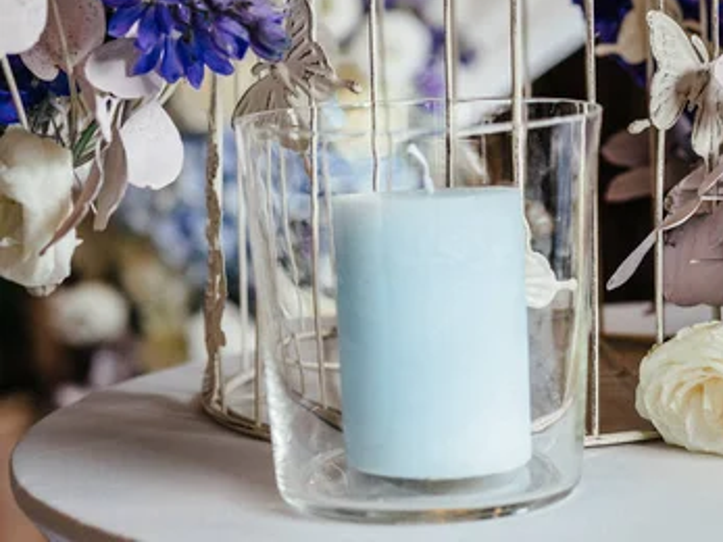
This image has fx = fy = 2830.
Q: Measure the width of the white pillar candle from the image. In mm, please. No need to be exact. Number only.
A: 71
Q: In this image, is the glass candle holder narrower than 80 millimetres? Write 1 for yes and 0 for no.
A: 0
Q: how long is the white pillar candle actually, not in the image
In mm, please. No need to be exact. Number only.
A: 109
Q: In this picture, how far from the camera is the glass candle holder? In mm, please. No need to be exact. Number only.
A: 1076
